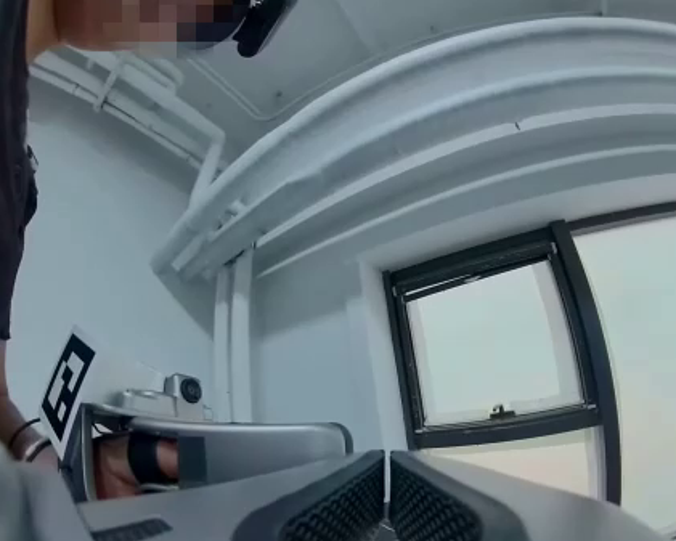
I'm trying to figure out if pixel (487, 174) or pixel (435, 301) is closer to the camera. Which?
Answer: Pixel (487, 174)
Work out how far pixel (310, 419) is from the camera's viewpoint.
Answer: About 99.1 centimeters
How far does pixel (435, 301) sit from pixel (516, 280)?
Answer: About 41.8 centimeters
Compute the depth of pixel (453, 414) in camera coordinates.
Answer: About 92.3 centimeters
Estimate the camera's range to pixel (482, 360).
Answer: About 94.0 centimeters
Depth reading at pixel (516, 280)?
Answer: About 97.2 centimeters
